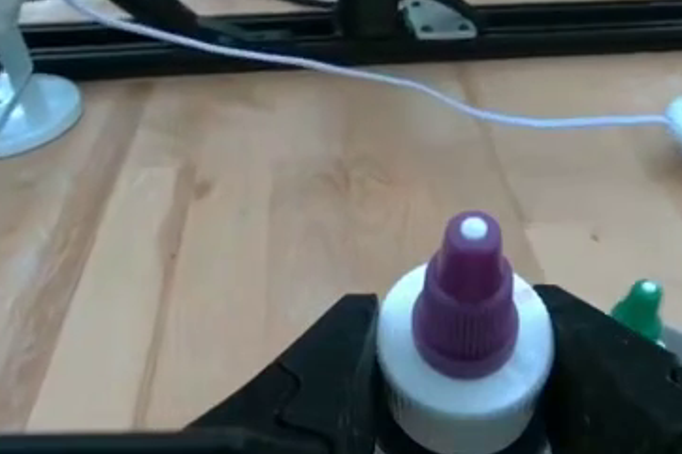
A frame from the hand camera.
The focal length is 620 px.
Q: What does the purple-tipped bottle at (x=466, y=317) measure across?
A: 13mm
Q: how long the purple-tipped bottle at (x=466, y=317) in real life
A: 22mm
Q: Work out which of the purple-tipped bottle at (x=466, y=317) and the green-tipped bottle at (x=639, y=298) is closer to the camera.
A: The purple-tipped bottle
